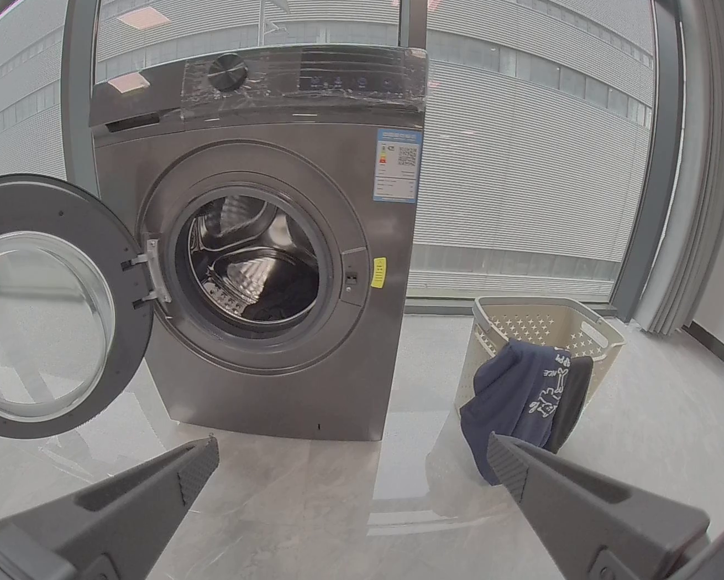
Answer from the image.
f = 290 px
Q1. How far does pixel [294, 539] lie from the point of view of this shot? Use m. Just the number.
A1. 0.46

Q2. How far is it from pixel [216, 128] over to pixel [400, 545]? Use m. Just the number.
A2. 0.84

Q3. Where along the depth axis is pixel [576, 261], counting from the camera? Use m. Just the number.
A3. 1.40

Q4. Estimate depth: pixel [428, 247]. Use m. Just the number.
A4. 1.32

